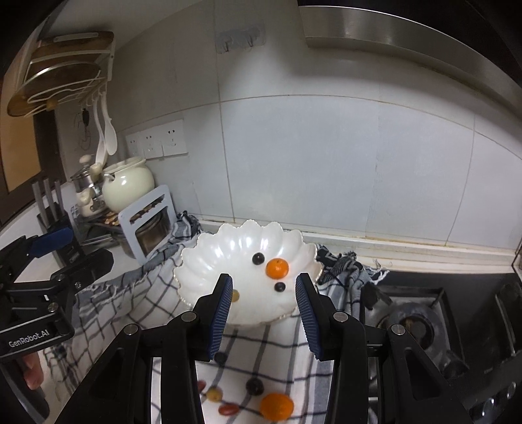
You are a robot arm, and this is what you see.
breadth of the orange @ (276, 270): 4.7 centimeters.
